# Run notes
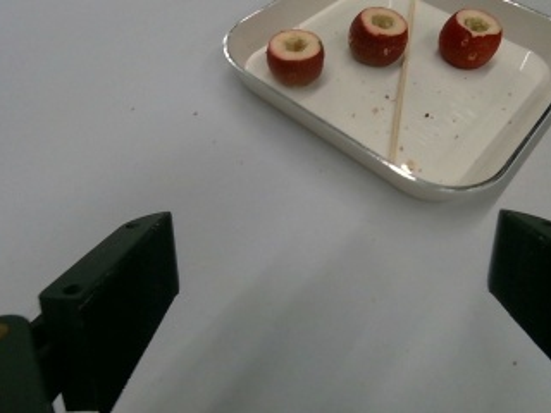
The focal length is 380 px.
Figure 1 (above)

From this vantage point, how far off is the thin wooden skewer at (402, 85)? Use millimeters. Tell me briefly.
About 193 mm from the camera.
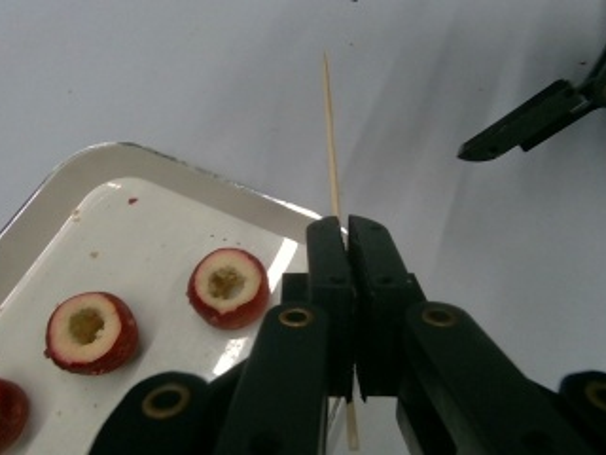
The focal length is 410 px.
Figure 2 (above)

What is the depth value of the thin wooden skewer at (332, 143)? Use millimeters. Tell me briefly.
About 205 mm from the camera.
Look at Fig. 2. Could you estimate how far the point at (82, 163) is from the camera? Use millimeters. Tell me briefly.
Maybe 185 mm.
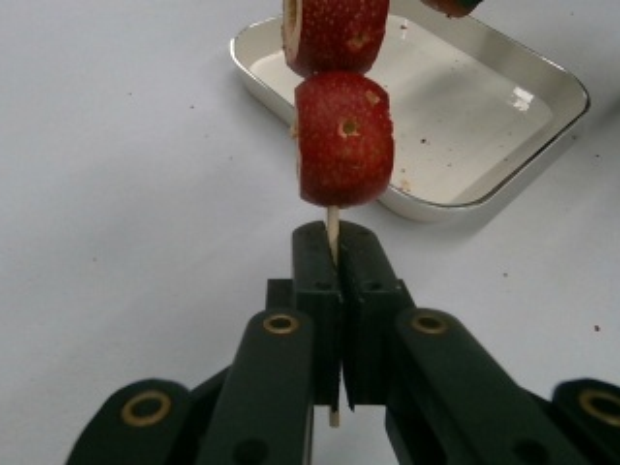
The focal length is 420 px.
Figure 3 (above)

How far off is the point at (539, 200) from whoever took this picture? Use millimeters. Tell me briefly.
Maybe 202 mm.
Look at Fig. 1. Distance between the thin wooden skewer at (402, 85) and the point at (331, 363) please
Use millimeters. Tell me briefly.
I get 143 mm.
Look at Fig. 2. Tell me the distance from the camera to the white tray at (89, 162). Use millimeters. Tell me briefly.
It's about 186 mm away.
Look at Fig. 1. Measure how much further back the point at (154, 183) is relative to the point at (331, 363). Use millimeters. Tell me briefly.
Around 42 mm, I think.
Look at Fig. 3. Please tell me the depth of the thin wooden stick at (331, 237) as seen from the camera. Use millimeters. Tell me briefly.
Roughly 94 mm.
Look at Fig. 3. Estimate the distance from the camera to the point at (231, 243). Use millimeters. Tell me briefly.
The point at (231, 243) sits about 163 mm away.
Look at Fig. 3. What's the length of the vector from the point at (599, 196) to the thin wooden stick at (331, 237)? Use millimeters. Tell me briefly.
Around 178 mm, point to point.
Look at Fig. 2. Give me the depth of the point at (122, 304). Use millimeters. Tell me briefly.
Estimated at 155 mm.
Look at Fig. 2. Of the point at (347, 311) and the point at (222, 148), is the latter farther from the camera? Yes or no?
yes
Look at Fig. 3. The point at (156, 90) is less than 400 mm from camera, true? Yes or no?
yes
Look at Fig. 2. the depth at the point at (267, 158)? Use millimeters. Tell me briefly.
206 mm or so.
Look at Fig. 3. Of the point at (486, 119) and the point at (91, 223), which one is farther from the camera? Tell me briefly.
The point at (486, 119) is more distant.
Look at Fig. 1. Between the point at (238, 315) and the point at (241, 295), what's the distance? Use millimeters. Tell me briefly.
I'd say 8 mm.
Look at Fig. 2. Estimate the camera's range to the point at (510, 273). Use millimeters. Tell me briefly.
I'd say 178 mm.
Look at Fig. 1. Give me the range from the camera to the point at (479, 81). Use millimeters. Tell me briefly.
Estimated at 195 mm.
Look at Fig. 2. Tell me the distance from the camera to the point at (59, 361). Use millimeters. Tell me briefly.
About 140 mm.
